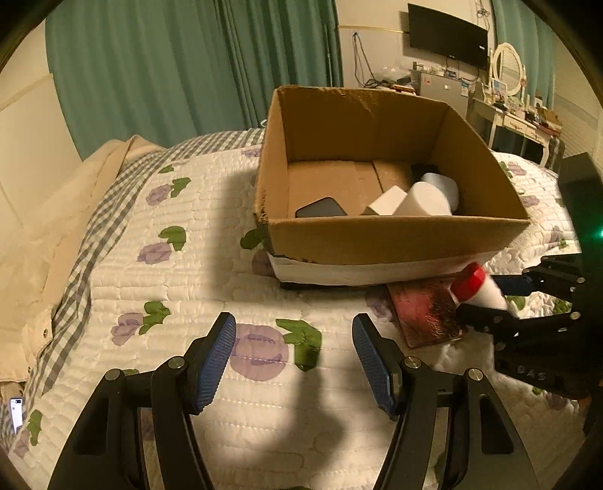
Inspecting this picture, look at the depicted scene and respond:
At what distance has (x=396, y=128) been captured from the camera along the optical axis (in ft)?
0.791

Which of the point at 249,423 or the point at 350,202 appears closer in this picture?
the point at 249,423

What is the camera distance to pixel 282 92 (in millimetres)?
204

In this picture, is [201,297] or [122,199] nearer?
[201,297]

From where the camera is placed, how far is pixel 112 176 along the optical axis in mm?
396

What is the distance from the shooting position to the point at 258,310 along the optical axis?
18.0 centimetres

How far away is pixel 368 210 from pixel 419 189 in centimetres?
9.3

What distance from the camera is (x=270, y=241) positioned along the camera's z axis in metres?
0.132

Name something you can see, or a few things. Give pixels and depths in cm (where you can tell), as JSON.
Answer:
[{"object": "dresser", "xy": [519, 120]}, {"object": "small fridge", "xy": [443, 90], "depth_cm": 101.9}, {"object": "box", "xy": [396, 241], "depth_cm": 13.0}, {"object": "TV", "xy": [448, 36]}, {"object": "beige garment", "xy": [41, 234]}, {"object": "white floral quilt", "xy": [169, 286], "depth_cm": 19.8}]

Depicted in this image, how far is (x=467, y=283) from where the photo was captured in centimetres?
14.4

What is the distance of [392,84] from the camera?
114.6 centimetres

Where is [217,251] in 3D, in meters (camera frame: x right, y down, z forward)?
(-0.077, -0.007, 0.228)

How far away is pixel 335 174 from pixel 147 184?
295 mm

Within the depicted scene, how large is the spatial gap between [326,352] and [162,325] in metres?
0.132

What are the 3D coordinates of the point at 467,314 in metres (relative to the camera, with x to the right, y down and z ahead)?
(0.140, 0.046, 0.144)

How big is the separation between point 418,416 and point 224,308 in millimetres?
160

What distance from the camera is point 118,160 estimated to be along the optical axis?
1.390ft

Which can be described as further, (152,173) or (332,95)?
(152,173)
